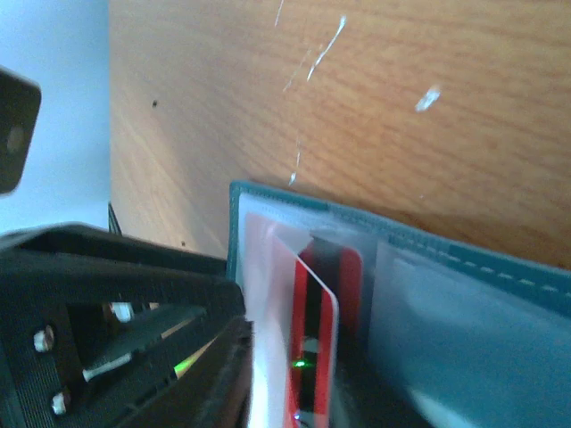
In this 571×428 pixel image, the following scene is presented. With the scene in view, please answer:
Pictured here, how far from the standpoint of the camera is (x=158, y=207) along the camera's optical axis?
10.69 inches

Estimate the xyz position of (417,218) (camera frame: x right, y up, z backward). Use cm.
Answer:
(3.0, -0.2, -8.0)

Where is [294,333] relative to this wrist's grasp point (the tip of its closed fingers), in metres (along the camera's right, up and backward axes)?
(0.001, -0.003, -0.006)

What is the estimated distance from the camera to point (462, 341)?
0.222ft

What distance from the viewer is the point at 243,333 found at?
3.31 inches

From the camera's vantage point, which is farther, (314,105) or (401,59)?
(314,105)

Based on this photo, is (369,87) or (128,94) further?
(128,94)

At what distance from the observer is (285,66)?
0.379 ft

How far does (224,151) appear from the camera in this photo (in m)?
0.161

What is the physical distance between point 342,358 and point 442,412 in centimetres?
2.4

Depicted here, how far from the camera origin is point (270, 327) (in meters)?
0.115

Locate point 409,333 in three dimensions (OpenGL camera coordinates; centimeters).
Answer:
(2.8, -2.7, -7.7)

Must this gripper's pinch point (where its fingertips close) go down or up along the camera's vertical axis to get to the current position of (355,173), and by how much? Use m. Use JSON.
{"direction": "up", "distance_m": 0.043}

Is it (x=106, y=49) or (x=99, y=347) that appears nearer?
(x=99, y=347)

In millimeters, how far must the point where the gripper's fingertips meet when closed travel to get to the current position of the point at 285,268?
22

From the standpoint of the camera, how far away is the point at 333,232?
0.320 feet

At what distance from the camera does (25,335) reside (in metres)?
0.098

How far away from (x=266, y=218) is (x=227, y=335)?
56 mm

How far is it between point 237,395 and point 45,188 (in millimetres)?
538

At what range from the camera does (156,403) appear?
0.173 ft

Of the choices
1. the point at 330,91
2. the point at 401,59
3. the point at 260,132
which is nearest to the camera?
the point at 401,59

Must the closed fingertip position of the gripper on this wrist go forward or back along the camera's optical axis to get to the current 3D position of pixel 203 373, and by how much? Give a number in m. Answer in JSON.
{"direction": "back", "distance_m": 0.034}

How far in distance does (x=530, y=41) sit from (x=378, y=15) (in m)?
0.036

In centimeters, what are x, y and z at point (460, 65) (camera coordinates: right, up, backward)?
(3.4, 2.9, -6.8)

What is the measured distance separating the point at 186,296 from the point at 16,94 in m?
0.094

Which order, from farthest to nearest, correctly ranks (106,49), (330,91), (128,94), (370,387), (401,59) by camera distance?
(106,49), (128,94), (330,91), (401,59), (370,387)
